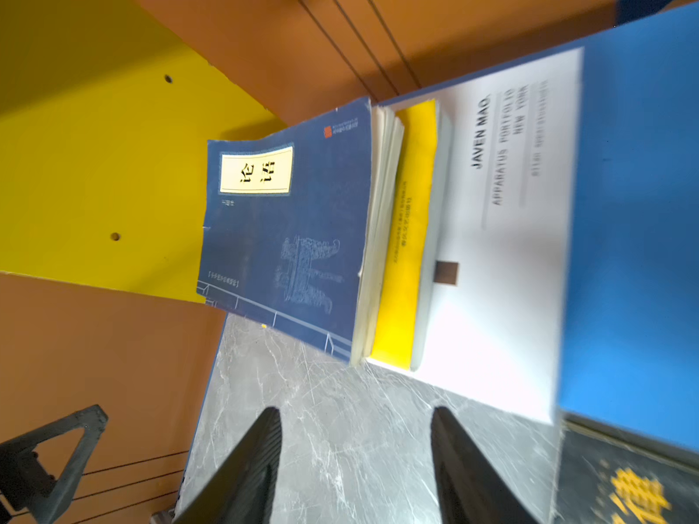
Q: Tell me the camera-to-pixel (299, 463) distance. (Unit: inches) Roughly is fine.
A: ~16 in
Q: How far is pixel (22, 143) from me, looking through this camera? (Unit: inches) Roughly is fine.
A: ~7 in
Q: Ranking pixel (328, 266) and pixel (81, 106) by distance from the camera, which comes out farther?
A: Pixel (81, 106)
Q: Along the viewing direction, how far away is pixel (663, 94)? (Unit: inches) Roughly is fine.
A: ~6 in
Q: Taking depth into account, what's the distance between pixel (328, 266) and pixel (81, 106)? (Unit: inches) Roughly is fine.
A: ~8 in
